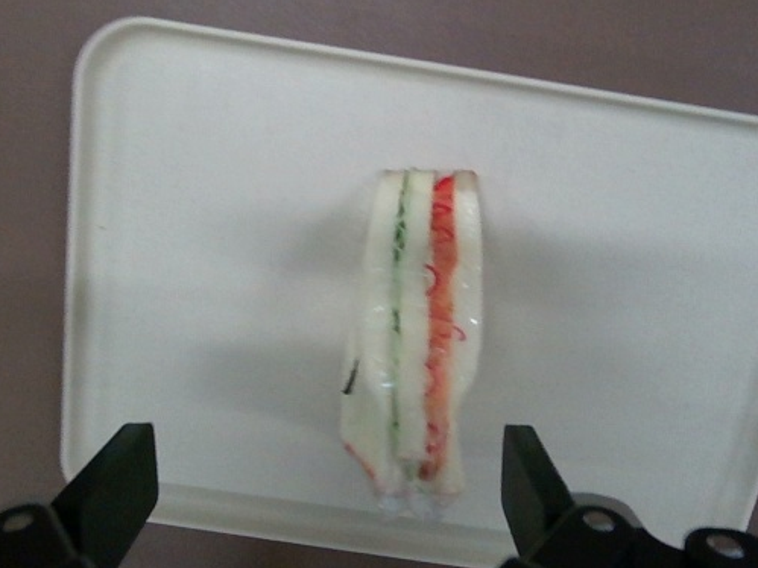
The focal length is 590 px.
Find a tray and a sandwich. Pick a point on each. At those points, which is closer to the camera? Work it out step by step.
Tray: at (192, 252), depth ≈ 30.0 cm
Sandwich: at (418, 336), depth ≈ 27.2 cm
Comparison: 27.2 < 30.0
Closer to the camera: sandwich
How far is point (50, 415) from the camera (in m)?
0.324
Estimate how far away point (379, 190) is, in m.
0.285
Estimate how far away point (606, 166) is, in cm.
28.8
